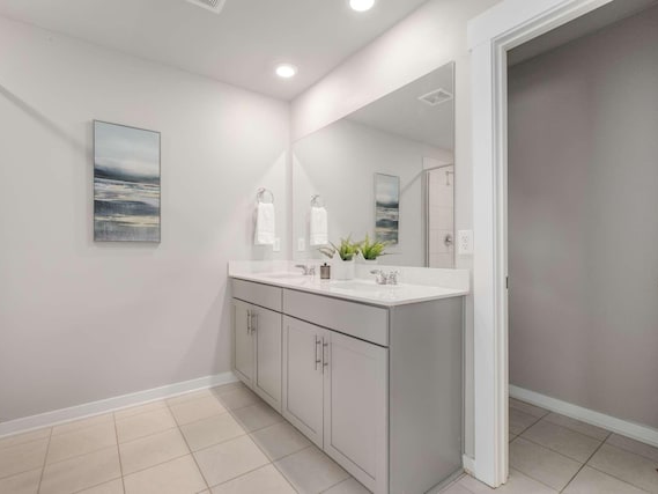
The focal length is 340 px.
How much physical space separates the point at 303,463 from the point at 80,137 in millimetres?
2416

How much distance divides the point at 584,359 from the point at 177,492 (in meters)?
2.43

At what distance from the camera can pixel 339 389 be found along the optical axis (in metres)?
1.63

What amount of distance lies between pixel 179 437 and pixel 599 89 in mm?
3274

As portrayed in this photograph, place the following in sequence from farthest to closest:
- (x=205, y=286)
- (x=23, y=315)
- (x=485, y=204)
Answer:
(x=205, y=286) → (x=23, y=315) → (x=485, y=204)

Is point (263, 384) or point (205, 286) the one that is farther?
point (205, 286)

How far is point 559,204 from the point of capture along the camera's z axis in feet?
7.56

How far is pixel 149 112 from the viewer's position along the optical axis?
8.23ft

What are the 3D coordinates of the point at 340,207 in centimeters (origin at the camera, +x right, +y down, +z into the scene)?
(9, -30, 261)

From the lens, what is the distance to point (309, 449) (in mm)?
1878

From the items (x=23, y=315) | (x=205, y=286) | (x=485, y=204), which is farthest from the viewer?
(x=205, y=286)

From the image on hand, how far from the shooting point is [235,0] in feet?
6.25

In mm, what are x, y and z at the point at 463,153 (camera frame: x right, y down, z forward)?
(671, -469, 1726)

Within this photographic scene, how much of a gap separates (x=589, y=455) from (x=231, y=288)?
8.28 ft

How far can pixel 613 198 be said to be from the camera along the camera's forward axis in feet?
6.79

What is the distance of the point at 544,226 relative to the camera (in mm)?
2378

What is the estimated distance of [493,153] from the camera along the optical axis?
1601 millimetres

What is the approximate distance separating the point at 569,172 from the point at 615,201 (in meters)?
0.32

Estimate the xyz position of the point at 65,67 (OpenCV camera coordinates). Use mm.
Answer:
(-1695, -1153, 2211)

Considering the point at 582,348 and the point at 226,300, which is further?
the point at 226,300

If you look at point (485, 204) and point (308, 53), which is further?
point (308, 53)

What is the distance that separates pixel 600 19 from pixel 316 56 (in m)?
1.73

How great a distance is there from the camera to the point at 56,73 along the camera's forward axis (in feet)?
7.17
